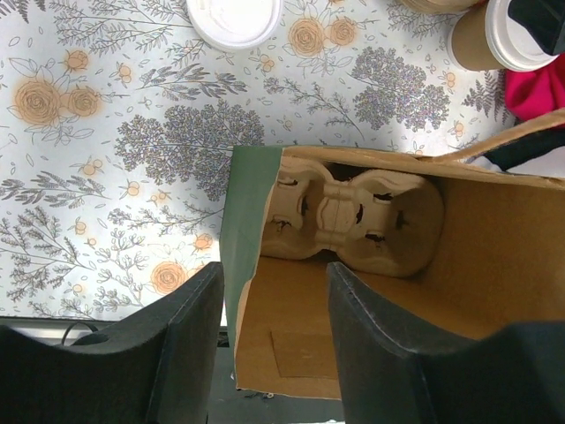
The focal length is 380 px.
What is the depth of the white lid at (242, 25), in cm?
37.1
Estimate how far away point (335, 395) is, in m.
0.183
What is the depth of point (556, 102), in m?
0.439
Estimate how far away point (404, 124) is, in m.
0.446
